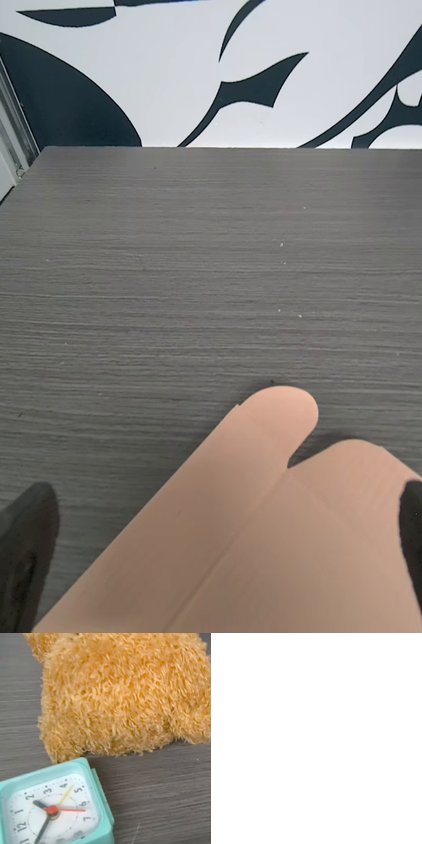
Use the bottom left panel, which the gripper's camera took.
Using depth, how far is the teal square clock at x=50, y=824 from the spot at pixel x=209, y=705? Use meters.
0.123m
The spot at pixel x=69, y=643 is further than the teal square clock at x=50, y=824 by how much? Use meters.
0.035m
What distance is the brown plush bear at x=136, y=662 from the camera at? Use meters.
0.184m
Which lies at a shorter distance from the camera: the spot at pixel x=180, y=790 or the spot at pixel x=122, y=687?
the spot at pixel x=122, y=687
